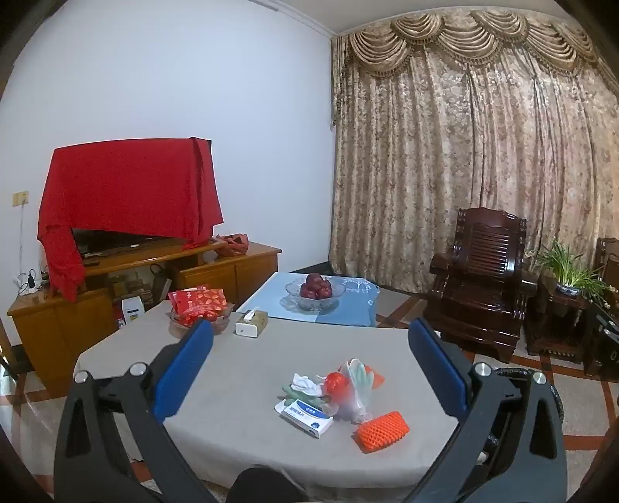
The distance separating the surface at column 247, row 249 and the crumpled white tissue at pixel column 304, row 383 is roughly 1.32 m.
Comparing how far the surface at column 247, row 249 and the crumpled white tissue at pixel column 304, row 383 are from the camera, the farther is the surface at column 247, row 249.
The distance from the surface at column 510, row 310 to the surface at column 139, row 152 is 2.60 m.
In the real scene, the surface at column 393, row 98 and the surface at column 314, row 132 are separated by 1.05 m, point to point.
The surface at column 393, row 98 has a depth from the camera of 2.23 m.
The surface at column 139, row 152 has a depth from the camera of 1.06 m.
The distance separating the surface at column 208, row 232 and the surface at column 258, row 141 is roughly 1.11 m.
